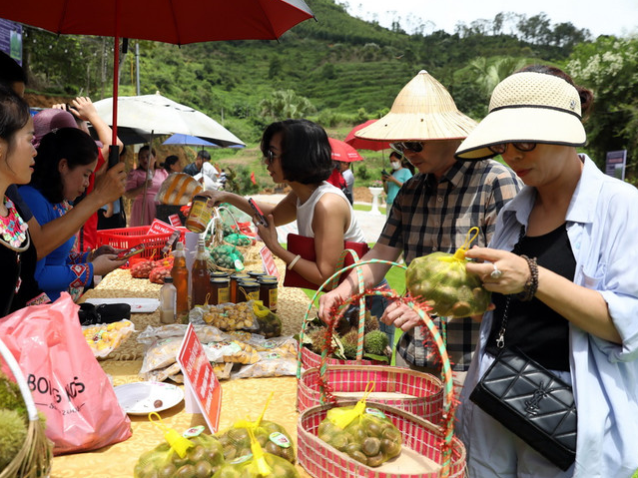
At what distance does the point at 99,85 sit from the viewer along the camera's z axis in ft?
64.3

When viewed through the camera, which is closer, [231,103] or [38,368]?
[38,368]

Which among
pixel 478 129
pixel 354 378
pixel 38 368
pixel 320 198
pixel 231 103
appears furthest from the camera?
pixel 231 103

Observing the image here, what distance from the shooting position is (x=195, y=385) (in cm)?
154

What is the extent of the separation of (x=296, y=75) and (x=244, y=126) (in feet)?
104

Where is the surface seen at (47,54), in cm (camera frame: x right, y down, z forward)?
(-788, -536, 1377)

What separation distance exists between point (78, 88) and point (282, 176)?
623 inches

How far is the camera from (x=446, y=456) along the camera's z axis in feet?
3.99

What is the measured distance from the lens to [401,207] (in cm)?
231

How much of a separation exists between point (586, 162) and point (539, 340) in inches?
21.7

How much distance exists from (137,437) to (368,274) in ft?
3.76

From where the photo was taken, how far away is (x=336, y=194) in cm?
270

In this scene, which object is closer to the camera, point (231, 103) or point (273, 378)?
point (273, 378)

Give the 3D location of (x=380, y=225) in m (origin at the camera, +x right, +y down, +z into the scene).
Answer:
(1.75, -0.40, 14.24)

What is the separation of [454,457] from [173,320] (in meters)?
1.68

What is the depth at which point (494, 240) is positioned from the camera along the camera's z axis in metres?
1.72

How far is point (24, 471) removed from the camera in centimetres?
96

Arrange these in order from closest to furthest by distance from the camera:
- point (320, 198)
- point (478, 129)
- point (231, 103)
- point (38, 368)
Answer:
point (38, 368) < point (478, 129) < point (320, 198) < point (231, 103)

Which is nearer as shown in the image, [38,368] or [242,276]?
[38,368]

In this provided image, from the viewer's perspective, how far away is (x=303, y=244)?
2719 millimetres

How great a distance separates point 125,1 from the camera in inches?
115

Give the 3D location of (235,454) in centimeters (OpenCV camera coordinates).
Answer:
(-23, 59, 135)

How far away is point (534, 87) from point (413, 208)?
2.93 ft
